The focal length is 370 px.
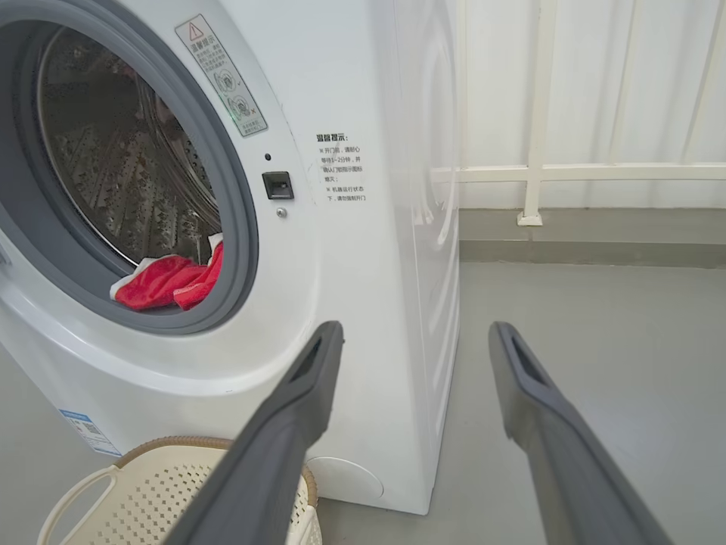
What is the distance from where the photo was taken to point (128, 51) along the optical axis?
0.881 feet

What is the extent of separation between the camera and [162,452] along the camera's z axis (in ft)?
1.654

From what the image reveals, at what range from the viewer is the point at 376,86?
0.217m

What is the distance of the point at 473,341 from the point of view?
75.0 cm

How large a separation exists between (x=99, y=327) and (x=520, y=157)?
3.232ft

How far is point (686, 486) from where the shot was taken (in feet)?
1.433

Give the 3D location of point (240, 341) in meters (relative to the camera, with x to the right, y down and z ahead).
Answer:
(-0.128, 0.072, 0.407)

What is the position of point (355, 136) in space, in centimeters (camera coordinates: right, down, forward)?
(-0.4, -8.6, 23.5)

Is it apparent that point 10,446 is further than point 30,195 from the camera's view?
Yes

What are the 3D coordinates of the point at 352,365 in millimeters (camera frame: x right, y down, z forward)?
(-9, 87, 346)

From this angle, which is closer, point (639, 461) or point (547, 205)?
point (639, 461)

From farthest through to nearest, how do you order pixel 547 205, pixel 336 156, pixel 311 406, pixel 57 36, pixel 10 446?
pixel 547 205, pixel 10 446, pixel 57 36, pixel 336 156, pixel 311 406

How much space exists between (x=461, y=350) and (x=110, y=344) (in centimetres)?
56.6

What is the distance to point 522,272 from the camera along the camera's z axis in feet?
3.119

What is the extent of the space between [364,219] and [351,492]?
14.78 inches

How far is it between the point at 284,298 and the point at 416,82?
218 mm

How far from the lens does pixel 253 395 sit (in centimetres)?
41.4

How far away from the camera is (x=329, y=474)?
0.459 meters

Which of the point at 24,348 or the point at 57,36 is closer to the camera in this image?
the point at 57,36

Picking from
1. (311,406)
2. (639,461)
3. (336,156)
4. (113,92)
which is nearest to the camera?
(311,406)

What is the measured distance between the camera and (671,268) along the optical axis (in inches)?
33.73

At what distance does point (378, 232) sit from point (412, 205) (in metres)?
0.048

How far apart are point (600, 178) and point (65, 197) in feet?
3.574
